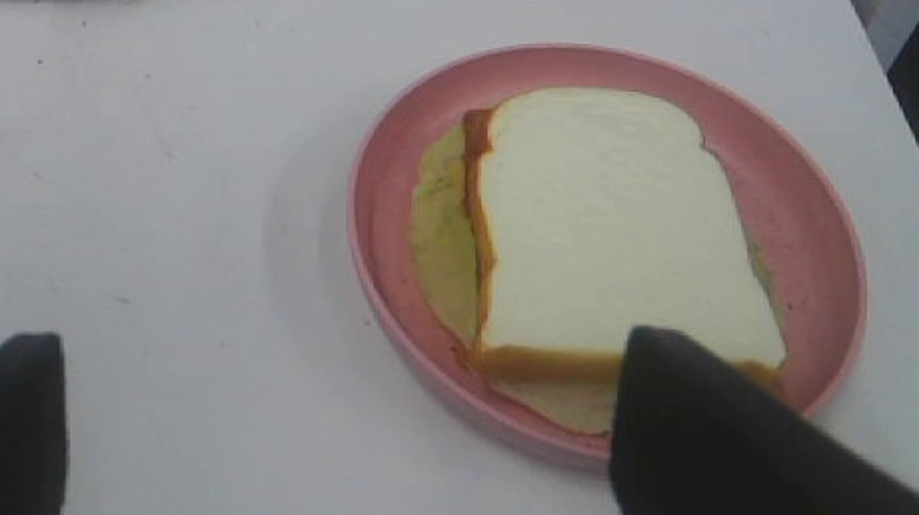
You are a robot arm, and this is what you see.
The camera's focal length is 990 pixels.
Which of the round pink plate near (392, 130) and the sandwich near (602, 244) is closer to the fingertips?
The closer one is the sandwich.
